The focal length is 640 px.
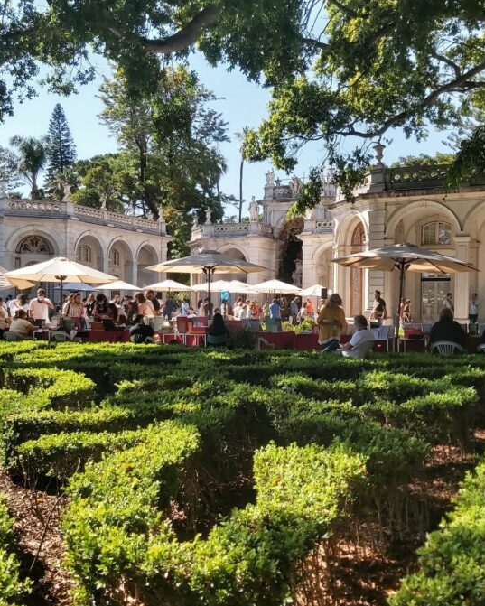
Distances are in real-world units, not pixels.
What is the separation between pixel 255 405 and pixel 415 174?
19483mm

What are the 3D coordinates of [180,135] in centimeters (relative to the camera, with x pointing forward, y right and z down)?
(1289, -126, -339)

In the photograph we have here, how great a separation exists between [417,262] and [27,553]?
13.2m

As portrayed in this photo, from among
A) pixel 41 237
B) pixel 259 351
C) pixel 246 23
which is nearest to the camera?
pixel 246 23

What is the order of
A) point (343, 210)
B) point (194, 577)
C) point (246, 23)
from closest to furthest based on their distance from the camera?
point (194, 577)
point (246, 23)
point (343, 210)

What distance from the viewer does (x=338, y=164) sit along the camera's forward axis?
12.3 metres

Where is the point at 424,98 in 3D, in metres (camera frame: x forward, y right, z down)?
(12.28, 3.48, -3.89)

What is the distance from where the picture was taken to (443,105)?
49.5 feet

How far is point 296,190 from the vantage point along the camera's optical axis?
147 feet

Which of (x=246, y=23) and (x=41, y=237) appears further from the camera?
(x=41, y=237)

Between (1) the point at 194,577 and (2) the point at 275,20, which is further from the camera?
(2) the point at 275,20

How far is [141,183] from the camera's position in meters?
47.0

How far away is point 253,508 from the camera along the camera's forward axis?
3205mm

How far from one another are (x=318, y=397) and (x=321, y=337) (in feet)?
17.3

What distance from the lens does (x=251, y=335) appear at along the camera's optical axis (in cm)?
1554

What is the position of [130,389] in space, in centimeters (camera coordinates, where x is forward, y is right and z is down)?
(762, -135, 105)

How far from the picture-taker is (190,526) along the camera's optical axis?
4.55 m

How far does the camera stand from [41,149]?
53.7 meters

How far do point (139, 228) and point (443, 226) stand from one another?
75.4 feet

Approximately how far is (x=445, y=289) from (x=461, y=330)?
48.6 feet

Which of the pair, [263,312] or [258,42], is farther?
[263,312]

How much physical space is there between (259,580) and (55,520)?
9.95 ft

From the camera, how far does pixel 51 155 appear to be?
5725cm
